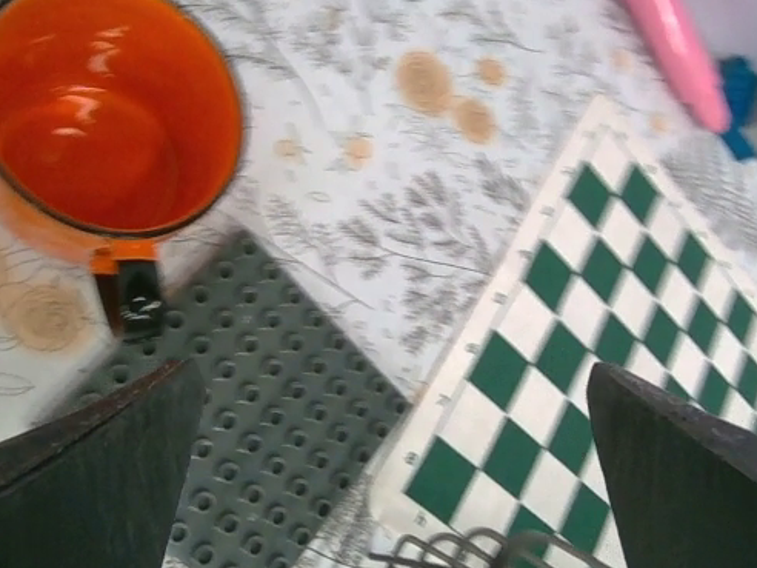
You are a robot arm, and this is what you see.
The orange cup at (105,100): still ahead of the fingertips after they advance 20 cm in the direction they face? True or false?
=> false
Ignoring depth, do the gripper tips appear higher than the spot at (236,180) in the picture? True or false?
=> False.
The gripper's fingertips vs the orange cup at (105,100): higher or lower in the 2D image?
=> In the 2D image, the gripper's fingertips appear lower than the orange cup at (105,100).
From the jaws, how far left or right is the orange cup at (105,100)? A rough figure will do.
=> That's 5 in to the left.
